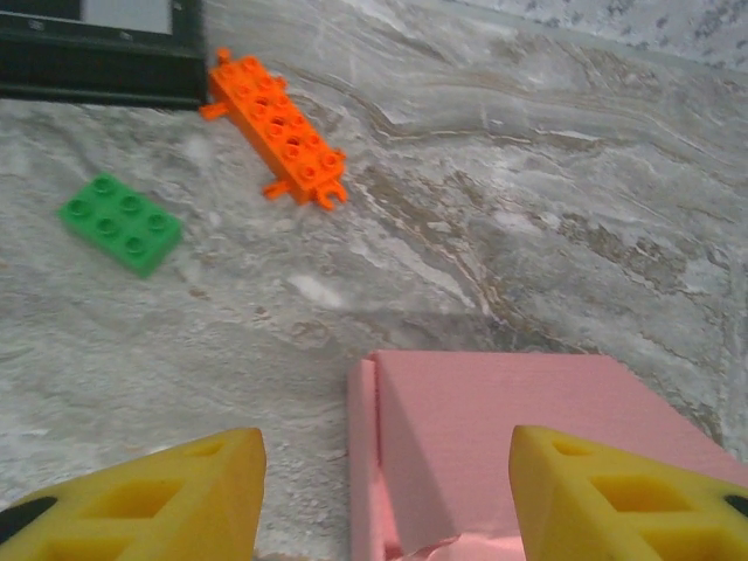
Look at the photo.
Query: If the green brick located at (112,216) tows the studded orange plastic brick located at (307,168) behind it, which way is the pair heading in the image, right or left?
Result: left
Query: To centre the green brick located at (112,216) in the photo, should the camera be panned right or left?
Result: left
